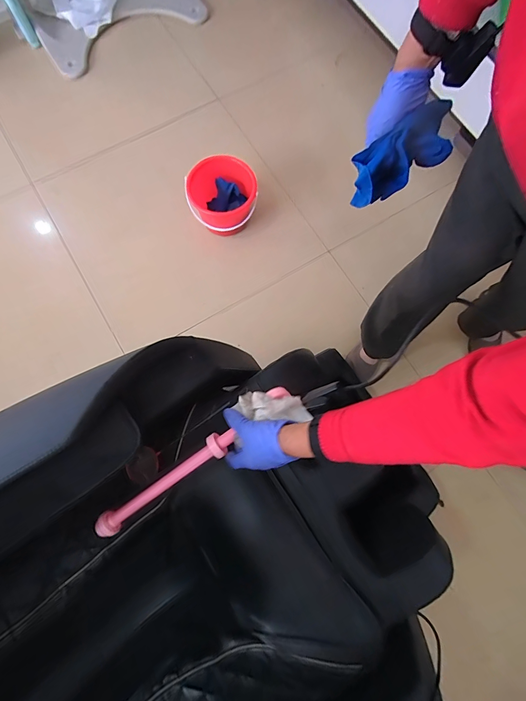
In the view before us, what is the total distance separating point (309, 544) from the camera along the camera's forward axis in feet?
2.047

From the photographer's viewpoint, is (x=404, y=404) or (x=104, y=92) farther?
(x=104, y=92)

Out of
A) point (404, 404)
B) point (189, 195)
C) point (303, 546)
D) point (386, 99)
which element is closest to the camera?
point (404, 404)

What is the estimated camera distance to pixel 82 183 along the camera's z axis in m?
1.353

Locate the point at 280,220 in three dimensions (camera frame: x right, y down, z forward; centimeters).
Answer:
(6.5, -47.0, 128.0)

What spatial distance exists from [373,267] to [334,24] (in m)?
1.170

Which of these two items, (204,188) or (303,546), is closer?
(303,546)

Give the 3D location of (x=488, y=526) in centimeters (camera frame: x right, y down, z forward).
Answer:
(73.6, 57.4, 115.5)

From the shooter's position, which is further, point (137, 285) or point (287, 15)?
point (287, 15)

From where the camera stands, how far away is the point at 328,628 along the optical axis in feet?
1.878

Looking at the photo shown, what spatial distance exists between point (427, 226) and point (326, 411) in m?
1.029

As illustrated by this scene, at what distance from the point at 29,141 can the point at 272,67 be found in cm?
102.0

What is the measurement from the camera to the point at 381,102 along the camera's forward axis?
0.521m

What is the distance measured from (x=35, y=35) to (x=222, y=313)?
4.561ft

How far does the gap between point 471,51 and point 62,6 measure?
70.56 inches

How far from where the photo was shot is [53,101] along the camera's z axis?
140.2cm

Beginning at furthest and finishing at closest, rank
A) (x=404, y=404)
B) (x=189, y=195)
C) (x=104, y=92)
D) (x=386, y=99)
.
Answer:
(x=104, y=92)
(x=189, y=195)
(x=386, y=99)
(x=404, y=404)

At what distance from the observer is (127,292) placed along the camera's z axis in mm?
1266

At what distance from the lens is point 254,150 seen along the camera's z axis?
4.919 ft

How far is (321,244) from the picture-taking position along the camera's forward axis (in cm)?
124.6

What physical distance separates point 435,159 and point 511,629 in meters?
1.306

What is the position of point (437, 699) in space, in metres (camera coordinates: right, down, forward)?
(0.253, 0.505, 0.512)

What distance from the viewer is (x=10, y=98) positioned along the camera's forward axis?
135.4 centimetres
